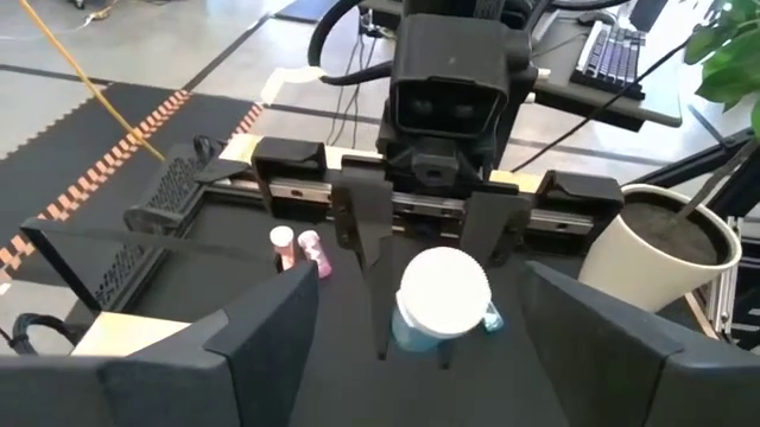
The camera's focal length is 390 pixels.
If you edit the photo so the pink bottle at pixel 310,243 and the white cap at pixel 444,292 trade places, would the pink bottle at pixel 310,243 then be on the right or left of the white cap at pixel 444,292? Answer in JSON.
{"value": "right"}
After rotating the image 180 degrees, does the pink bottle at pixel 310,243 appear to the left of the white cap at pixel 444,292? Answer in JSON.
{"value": "no"}
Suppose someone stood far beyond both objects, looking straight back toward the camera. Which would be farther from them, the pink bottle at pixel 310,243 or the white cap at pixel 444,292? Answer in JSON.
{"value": "the white cap"}
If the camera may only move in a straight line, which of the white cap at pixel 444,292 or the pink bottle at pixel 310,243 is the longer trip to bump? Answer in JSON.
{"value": "the pink bottle"}
